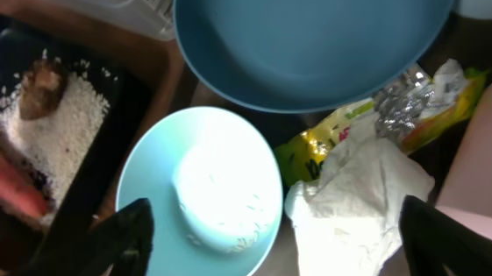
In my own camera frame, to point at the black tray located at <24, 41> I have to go up.
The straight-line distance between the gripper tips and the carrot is 286 mm.
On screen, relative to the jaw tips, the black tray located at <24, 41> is higher.
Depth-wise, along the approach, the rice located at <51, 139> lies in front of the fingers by 174 mm.
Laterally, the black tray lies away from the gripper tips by 302 mm to the left.
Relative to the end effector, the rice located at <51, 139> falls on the left.
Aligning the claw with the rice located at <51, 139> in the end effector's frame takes 228 mm to the left and 66 mm down.
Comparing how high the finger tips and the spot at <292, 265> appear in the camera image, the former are higher.
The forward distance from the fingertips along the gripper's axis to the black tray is 267 mm.
